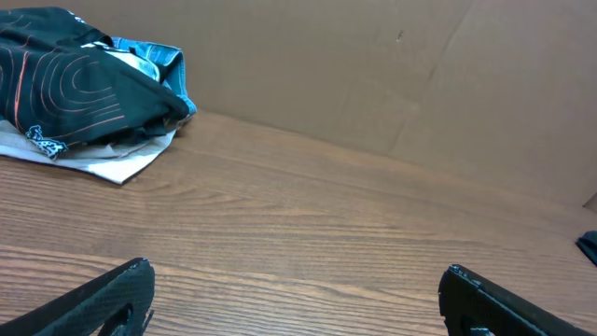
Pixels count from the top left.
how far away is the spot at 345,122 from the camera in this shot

25.2 inches.

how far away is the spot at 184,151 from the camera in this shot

17.5 inches.

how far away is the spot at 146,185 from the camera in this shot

14.1 inches.

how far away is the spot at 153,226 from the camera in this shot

12.2 inches.

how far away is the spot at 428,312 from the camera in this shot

13.2 inches.

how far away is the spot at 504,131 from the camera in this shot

27.6 inches.

